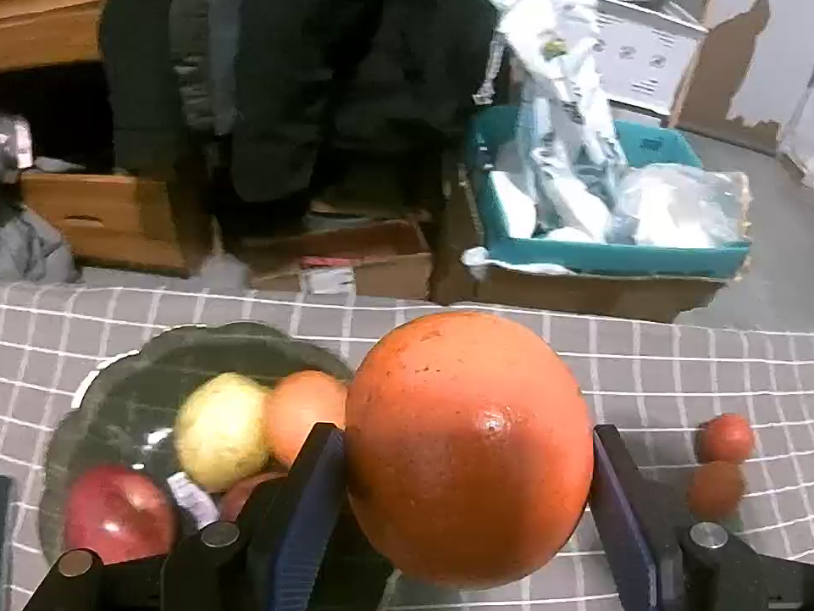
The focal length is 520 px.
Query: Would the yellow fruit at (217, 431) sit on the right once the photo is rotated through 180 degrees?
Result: yes
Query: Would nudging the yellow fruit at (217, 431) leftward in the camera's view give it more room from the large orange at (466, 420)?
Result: yes
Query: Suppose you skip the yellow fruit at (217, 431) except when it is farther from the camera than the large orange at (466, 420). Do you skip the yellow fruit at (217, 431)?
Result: no
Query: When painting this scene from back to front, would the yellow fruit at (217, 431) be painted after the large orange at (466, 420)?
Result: no
